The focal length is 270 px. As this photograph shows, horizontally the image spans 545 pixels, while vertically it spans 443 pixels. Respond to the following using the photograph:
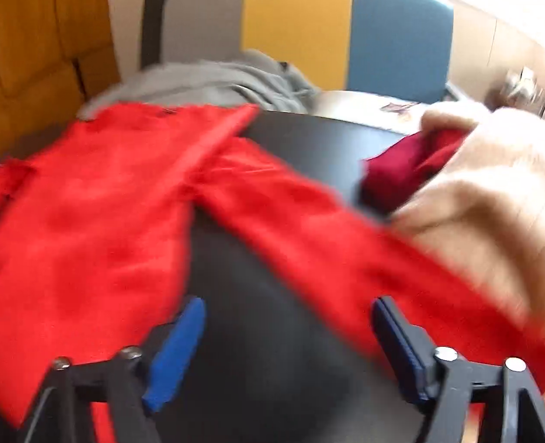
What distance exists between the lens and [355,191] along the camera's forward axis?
0.238m

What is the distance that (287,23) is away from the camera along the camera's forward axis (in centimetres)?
69.9

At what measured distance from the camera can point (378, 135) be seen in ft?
1.024

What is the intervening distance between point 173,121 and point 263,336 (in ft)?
1.013

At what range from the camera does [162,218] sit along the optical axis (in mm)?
210

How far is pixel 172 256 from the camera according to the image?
0.606 ft

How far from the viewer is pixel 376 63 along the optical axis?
2.347 feet

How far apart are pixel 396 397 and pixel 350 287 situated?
78 mm

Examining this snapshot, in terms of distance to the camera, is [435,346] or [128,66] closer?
[435,346]

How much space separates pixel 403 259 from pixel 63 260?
0.873 ft

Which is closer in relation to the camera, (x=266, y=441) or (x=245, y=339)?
(x=266, y=441)

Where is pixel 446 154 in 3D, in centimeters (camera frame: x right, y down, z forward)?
(13.7, -5.4, 17.6)

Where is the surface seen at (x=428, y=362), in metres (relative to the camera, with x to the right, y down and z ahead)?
(0.048, 0.044, 0.065)

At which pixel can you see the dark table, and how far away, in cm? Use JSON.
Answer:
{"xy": [270, 355], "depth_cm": 14.1}

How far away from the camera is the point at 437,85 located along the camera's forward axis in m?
0.698

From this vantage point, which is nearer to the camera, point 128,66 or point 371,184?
point 371,184

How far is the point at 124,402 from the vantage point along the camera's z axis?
1.94 inches

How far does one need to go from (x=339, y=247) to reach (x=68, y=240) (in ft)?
0.750
